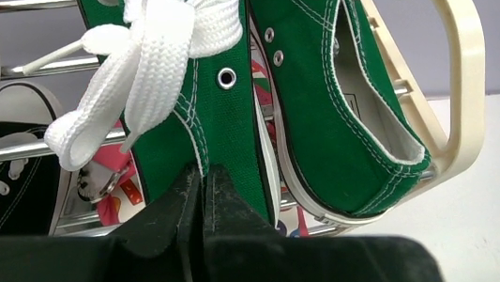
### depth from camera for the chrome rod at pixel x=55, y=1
25.5 centimeters

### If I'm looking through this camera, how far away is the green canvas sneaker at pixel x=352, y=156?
15.9 centimeters

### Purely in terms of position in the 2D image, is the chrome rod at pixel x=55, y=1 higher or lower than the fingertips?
higher

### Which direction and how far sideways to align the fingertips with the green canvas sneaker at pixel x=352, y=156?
6.3 centimeters to the right

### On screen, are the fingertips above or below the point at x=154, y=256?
above

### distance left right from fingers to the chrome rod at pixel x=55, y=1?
10.9 centimeters to the left

